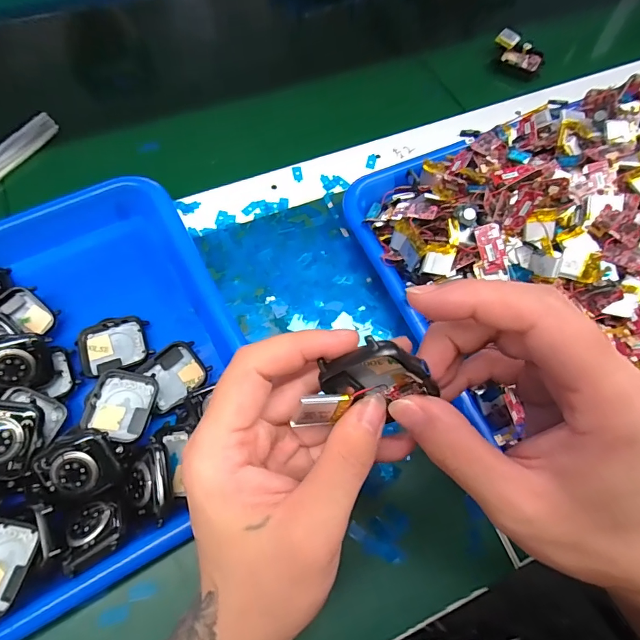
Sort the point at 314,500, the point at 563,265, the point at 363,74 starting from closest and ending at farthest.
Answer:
1. the point at 314,500
2. the point at 563,265
3. the point at 363,74

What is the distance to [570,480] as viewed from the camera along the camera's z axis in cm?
14.4

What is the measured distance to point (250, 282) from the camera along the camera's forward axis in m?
0.32

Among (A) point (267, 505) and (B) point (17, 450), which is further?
(B) point (17, 450)

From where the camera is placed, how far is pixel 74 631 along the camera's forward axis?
234 mm

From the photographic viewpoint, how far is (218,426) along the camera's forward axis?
154 mm

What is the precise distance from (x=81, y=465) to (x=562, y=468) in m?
0.24

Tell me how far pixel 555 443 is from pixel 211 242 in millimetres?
270

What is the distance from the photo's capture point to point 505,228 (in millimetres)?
281

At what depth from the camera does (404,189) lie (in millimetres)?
330

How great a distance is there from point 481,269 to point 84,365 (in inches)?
10.65

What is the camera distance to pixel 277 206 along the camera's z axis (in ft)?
1.13

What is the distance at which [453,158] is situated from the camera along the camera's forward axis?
0.32m

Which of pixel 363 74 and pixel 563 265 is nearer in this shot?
pixel 563 265

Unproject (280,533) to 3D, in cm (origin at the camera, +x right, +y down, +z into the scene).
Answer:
(-1.4, 7.7, 14.9)

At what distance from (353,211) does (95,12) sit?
78.4 centimetres

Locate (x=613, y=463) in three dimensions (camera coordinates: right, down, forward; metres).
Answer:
(0.095, 0.047, 0.135)

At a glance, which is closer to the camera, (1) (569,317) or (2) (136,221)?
(1) (569,317)

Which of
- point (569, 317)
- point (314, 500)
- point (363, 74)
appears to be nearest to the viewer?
point (569, 317)

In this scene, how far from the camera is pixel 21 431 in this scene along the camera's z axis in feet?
0.78

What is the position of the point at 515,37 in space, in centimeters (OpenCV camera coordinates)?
(19.9, -28.9, 42.4)

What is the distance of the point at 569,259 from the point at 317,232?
0.594 ft

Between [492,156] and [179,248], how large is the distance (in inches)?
9.34
